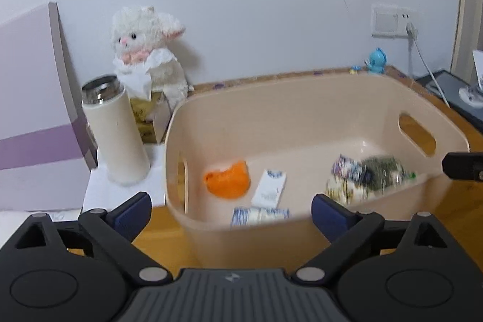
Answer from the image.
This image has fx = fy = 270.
1. Estimate how far from the lens the beige plastic bin is.
approximately 0.374 m
2. how long the orange cloth in real life
approximately 0.055 m
3. In this image, is the orange cloth narrower than 0.016 m?
no
4. Estimate, in the real 3D scene, the distance from the orange cloth at x=231, y=183 to the beige plastic bin at x=295, y=126.
approximately 0.122 m
